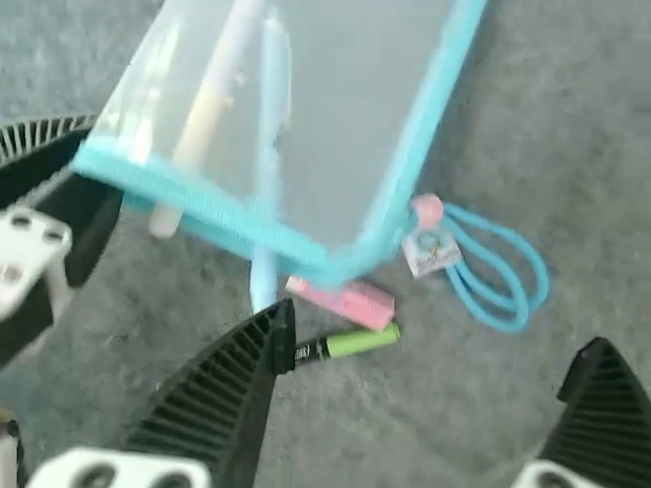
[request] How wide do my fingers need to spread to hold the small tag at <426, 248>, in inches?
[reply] 1.1 inches
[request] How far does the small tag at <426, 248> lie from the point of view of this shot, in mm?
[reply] 255 millimeters
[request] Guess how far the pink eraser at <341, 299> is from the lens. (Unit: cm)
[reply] 25.2 centimeters
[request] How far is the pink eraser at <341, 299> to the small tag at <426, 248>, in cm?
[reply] 5.5 centimeters
